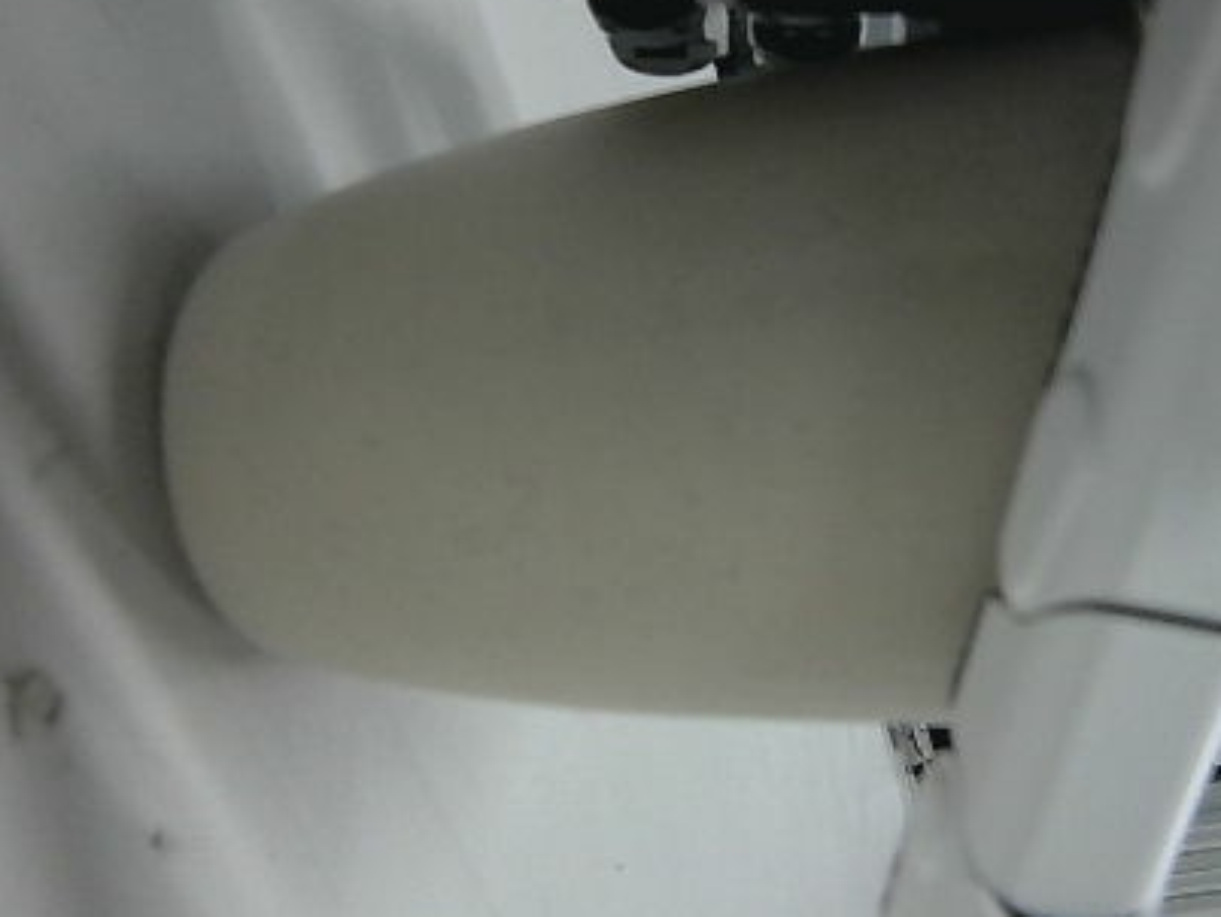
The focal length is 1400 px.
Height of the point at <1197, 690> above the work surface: 10cm
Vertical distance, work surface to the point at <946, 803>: 8cm
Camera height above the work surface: 10cm
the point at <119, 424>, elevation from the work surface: 0cm
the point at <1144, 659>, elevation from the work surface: 10cm
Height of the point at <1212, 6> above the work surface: 11cm
